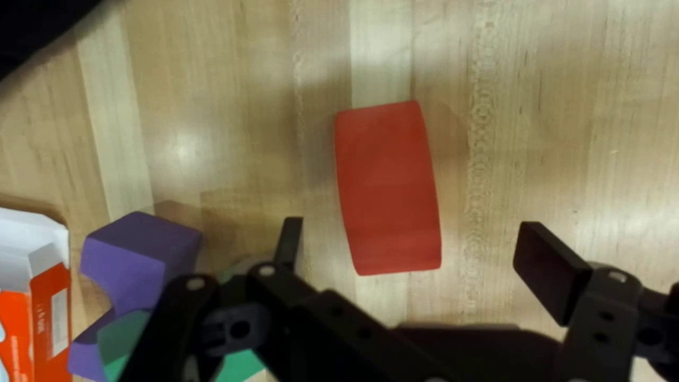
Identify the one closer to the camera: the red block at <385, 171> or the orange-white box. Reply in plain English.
The red block, by the look of it.
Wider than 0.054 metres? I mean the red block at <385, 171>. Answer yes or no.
No
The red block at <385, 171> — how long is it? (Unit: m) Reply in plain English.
Around 0.071 metres long.
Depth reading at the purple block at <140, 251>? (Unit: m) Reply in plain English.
Somewhere near 0.170 metres.
